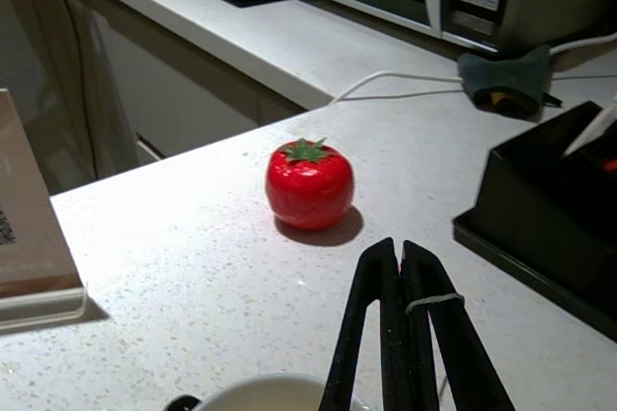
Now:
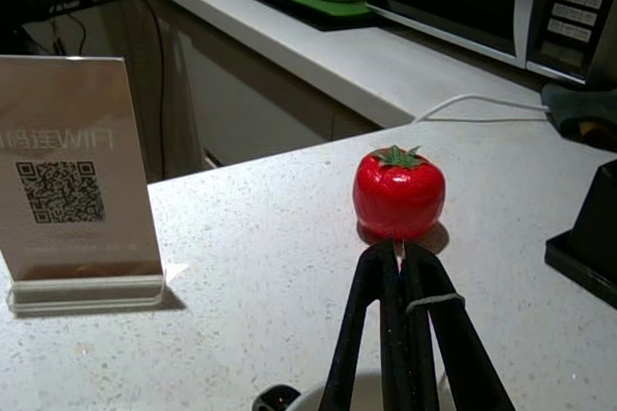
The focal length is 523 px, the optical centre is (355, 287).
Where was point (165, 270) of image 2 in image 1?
[85, 281]
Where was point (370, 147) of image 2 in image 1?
[287, 134]
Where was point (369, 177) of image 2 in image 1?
[279, 172]
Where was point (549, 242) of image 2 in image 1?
[455, 220]
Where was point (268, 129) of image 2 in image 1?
[195, 111]
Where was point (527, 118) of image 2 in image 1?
[442, 90]
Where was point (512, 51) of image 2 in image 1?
[427, 22]
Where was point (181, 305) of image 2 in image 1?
[104, 315]
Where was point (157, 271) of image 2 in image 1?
[77, 284]
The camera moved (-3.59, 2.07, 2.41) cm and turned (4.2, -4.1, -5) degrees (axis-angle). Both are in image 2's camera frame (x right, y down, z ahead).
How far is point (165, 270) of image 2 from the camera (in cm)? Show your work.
In image 1: (85, 281)
Lens distortion: small
Corrected for the turn = (85, 281) rotated by (-4.2, 4.1, 5) degrees = (131, 298)
Parallax in x = 131 − 165 = -34 px
Pixels from centre = 131 − 355 = -224 px
Depth = (focal length × move right − pixels from centre × move ahead) ÷ parallax = (523 × (-3.59) − (-224) × 2.41) ÷ (-34) = (-1877.57 − (-539.84)) ÷ (-34) = -1337.73 ÷ (-34) = 39.3 cm
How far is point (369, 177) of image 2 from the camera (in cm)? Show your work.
In image 1: (279, 172)
Lens distortion: small
Corrected for the turn = (279, 172) rotated by (-4.2, 4.1, 5) degrees = (326, 208)
Parallax in x = 326 − 369 = -43 px
Pixels from centre = 326 − 355 = -29 px
Depth = (focal length × move right − pixels from centre × move ahead) ÷ parallax = (523 × (-3.59) − (-29) × 2.41) ÷ (-43) = (-1877.57 − (-69.89)) ÷ (-43) = -1807.68 ÷ (-43) = 42.0 cm
